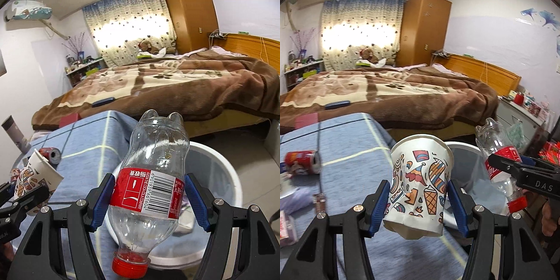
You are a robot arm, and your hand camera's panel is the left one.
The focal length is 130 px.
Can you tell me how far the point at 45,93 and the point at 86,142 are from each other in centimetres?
175.6

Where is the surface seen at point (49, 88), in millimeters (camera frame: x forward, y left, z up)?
(1550, 1367, 773)

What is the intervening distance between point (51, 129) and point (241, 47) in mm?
1892

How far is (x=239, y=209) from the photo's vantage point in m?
0.061

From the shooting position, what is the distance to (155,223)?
0.263 ft

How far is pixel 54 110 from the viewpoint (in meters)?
0.782

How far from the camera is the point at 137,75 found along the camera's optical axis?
0.966 m

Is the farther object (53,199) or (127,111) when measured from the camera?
(127,111)

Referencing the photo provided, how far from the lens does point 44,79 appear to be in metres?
1.409

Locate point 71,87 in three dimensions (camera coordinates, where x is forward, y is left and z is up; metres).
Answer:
(2.126, 1.305, 0.995)

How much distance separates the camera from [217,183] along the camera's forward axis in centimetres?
22.4

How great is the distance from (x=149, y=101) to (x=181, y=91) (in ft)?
0.523

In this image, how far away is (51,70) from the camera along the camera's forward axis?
1549mm

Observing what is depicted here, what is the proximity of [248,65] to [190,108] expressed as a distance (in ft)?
2.080

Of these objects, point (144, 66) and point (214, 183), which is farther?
point (144, 66)

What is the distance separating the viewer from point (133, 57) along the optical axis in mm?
2226

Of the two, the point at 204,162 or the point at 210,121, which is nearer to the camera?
the point at 204,162

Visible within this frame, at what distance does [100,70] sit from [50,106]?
104.6 cm

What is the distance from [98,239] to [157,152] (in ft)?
0.579

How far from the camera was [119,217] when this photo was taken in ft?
0.282

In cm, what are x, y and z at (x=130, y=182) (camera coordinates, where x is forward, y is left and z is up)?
(9.4, 0.7, -3.1)

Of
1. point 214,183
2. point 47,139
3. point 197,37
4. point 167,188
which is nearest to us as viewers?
point 167,188

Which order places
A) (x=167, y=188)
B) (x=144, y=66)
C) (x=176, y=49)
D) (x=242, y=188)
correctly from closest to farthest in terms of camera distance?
1. (x=167, y=188)
2. (x=242, y=188)
3. (x=144, y=66)
4. (x=176, y=49)
